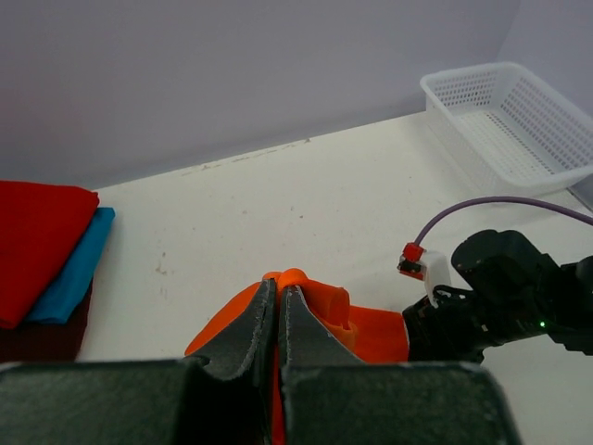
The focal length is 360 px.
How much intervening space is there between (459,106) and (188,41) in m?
0.629

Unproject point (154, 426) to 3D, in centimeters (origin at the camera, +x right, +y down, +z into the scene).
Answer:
(-1.3, 1.7, 3.0)

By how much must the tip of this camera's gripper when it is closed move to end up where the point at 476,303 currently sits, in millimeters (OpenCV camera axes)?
(199, 61, 246)

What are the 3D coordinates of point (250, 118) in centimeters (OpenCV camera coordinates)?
(-10.8, -22.3, 75.0)

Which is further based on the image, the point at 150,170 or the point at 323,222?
the point at 150,170

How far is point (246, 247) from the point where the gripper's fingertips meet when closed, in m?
0.499

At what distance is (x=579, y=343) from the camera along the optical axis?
0.313 meters

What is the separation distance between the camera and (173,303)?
0.575 metres

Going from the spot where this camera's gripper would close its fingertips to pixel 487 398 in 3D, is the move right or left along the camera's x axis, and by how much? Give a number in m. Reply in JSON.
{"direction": "right", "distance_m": 0.025}

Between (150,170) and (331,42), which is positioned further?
(150,170)

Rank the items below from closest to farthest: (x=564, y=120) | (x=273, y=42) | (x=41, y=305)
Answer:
(x=41, y=305) < (x=273, y=42) < (x=564, y=120)

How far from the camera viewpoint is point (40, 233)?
0.537m

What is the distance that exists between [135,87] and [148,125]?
81 mm

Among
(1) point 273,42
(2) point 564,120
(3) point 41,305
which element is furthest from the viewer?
(2) point 564,120

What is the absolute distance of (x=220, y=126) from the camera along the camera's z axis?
740 mm

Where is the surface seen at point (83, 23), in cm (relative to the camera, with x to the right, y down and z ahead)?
(-32.0, -29.5, 52.3)

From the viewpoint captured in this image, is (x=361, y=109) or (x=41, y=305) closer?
(x=41, y=305)

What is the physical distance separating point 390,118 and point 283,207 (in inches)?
15.65

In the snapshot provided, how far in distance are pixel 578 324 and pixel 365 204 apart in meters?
0.430

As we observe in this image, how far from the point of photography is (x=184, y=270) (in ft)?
2.007

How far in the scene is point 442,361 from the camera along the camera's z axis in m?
0.414

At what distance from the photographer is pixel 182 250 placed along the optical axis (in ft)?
2.080

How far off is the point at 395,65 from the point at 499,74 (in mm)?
264

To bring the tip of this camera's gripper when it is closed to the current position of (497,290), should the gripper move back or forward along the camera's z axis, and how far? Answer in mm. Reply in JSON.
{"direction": "forward", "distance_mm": 198}

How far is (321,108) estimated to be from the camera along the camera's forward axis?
0.796 metres

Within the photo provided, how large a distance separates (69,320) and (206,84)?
0.449 m

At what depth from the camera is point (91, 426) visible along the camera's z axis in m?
0.030
